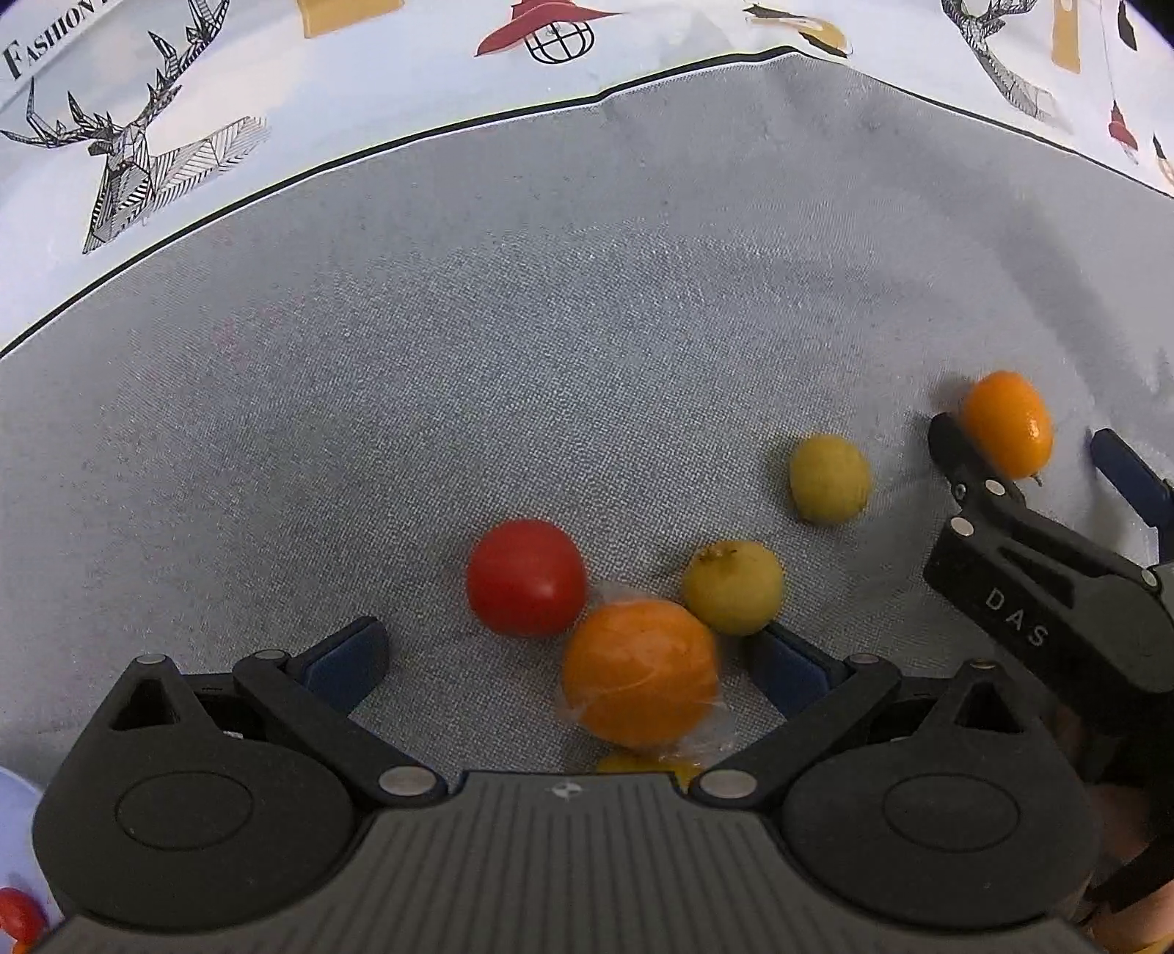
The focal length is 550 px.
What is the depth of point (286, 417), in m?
0.156
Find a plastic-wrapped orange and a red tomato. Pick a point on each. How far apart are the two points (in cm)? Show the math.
Plastic-wrapped orange: at (640, 685), depth: about 11.3 cm
Red tomato: at (527, 577), depth: about 12.7 cm
Offset in the image plane: about 3.4 cm
Depth offset = 12.7 - 11.3 = 1.4 cm
Distance = sqrt(offset in the image plane^2 + depth offset^2) = sqrt(3.4^2 + 1.4^2) = 3.7 cm
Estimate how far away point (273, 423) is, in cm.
15.6
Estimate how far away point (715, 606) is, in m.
0.130
